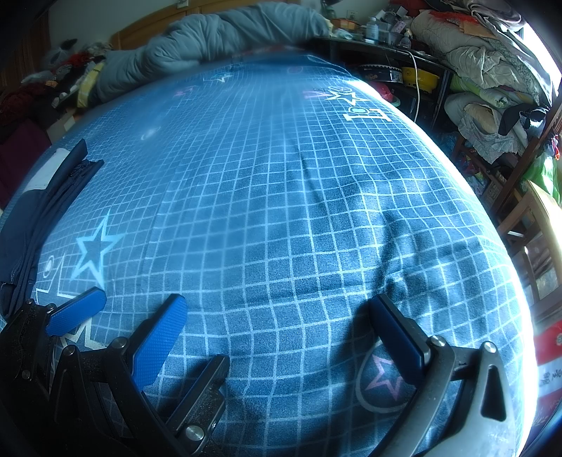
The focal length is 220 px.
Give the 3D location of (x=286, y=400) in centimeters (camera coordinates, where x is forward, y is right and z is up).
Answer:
(7.8, 0.4, -7.3)

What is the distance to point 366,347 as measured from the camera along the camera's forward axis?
0.292 ft

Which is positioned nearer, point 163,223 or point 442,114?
point 163,223

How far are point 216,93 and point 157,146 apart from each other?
9.41 inches

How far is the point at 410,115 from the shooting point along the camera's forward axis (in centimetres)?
78.7

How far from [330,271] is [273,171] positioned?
100 millimetres

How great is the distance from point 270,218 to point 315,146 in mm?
97

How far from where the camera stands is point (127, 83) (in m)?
0.65

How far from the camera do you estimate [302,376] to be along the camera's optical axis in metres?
0.09

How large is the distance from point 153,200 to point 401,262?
0.666 feet

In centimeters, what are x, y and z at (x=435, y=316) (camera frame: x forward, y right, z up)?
(8.6, 8.4, -4.1)

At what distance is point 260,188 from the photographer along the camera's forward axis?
16.3 cm

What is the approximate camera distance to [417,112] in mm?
750

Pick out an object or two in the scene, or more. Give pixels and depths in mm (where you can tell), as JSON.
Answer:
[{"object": "dark navy garment", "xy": [46, 204]}, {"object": "grey duvet", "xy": [211, 39]}, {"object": "blue grid-patterned bedsheet", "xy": [281, 197], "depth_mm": 154}]

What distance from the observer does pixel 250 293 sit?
114 mm

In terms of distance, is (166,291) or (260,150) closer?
(166,291)

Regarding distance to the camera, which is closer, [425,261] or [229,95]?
[425,261]

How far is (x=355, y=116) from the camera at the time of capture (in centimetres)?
23.0
